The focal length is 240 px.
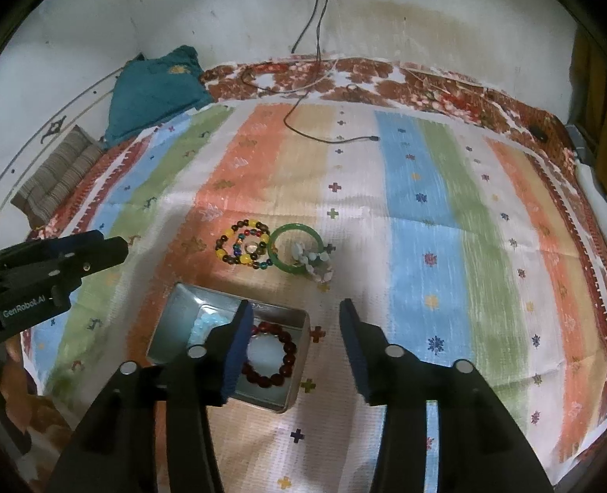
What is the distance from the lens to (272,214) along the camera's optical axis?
35.2 centimetres

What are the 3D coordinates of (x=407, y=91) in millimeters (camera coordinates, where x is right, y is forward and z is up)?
(340, 606, 506)

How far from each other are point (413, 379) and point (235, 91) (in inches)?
34.79

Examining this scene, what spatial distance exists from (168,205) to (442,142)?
1.980 ft

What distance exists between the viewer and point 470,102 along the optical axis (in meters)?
0.56

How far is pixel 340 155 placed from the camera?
0.43 meters

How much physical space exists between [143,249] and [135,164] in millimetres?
330

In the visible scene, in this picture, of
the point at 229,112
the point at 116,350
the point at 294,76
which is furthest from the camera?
the point at 294,76

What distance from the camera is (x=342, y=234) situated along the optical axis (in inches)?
12.67

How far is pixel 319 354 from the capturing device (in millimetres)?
236

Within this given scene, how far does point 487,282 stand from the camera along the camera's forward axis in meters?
0.27

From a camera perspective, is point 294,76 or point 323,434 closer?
point 323,434

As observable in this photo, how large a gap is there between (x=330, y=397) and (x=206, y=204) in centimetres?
33.4

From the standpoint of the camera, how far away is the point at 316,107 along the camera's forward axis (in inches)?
21.72

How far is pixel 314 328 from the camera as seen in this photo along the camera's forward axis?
255 millimetres

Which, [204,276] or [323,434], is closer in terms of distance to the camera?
[323,434]

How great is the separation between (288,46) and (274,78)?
0.22 meters

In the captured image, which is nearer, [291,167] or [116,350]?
[116,350]

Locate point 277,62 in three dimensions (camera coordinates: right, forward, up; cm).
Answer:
(-10.0, 74.0, 73.1)

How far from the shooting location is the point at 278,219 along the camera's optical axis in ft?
1.13

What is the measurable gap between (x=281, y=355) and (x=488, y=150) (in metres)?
0.67

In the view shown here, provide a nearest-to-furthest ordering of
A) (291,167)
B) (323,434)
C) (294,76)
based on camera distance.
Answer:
(323,434), (291,167), (294,76)

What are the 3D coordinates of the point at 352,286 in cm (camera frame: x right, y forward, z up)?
(5.9, 28.0, -4.7)
